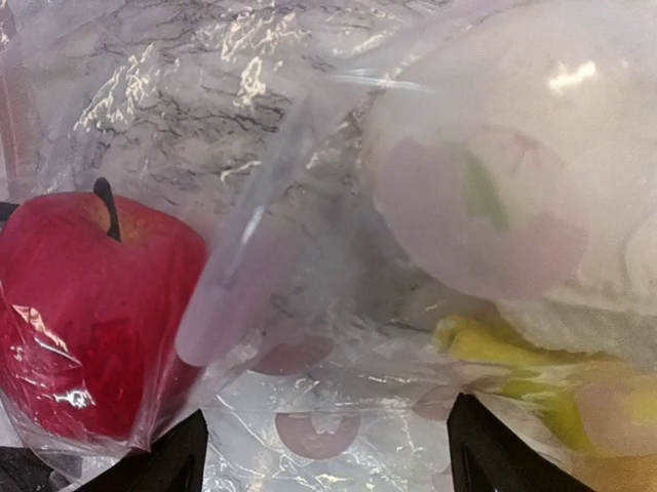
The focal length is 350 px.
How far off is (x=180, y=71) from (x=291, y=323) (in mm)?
107

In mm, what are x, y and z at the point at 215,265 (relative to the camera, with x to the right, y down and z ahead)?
(-37, 8, 120)

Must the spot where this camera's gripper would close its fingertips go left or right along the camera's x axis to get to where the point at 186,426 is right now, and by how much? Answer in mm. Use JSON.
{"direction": "left", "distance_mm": 38}

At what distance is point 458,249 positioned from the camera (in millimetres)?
113

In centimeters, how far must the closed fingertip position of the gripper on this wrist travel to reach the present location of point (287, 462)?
5.7

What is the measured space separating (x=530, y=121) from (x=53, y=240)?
0.15 metres

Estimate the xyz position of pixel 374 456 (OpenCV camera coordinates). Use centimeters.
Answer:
(2.2, 8.7, 12.5)

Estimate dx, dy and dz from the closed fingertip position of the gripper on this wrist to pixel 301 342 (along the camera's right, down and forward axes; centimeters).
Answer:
(-0.9, -1.6, 2.8)

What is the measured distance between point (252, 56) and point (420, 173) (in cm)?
7.6

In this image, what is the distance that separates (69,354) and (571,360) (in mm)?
151

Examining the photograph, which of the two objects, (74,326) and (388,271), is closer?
(74,326)

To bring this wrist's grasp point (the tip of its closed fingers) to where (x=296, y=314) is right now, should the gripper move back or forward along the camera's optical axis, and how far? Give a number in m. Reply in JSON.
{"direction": "forward", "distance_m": 0.027}

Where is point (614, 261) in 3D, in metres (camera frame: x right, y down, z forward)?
(0.109, 0.007, 0.100)

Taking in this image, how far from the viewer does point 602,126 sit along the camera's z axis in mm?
101

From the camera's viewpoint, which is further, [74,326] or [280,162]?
[280,162]

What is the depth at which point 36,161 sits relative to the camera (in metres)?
0.13

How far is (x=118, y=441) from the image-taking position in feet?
0.20

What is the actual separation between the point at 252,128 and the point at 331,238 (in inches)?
1.92

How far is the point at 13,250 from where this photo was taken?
0.06 meters

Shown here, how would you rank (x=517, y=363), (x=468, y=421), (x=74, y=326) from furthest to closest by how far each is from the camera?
(x=517, y=363)
(x=468, y=421)
(x=74, y=326)

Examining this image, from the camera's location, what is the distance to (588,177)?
4.07 inches

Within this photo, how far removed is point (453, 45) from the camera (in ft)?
0.36

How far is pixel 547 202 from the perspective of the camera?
0.349 ft

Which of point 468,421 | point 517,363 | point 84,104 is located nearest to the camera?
point 468,421

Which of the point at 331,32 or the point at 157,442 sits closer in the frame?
the point at 157,442

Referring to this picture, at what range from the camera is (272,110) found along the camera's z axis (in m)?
0.12

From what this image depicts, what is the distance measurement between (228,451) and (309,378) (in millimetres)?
54
